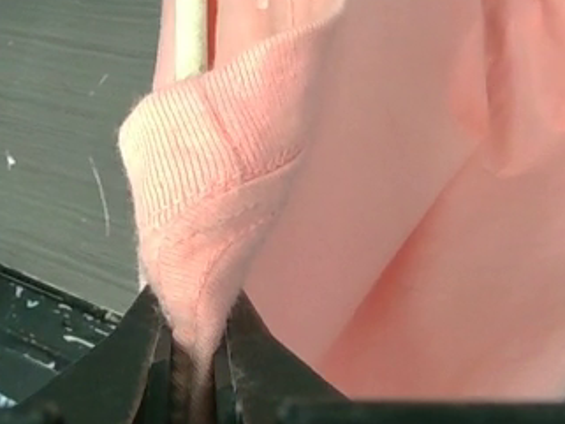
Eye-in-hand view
Q1. Straight-line distance, the spot at column 252, row 115 to the spot at column 196, row 80, in cm? Just the number.
A1. 1.1

Q2. Now determine: the spot at column 196, row 80 or the spot at column 4, row 315, which is farther from the camera?
A2. spot at column 4, row 315

Q3. I want to know how far the spot at column 238, row 145 is from the camera. Measure in cm. Just the number.
A3. 11.1

